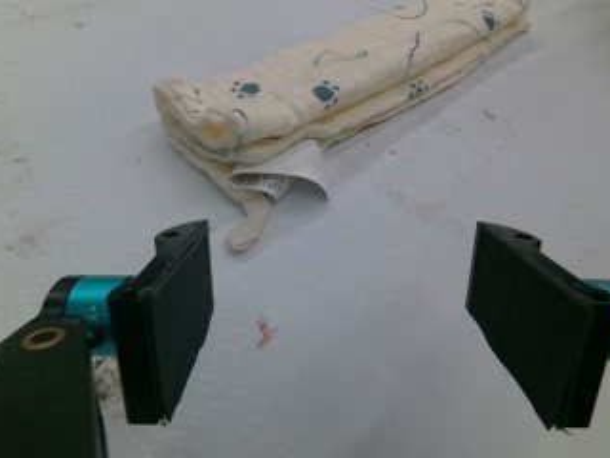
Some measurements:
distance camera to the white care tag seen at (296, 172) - 186 millimetres
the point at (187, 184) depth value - 198 millimetres
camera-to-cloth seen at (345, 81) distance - 207 millimetres
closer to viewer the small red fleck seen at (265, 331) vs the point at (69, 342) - The point at (69, 342)
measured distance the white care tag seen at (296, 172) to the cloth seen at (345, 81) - 58 millimetres
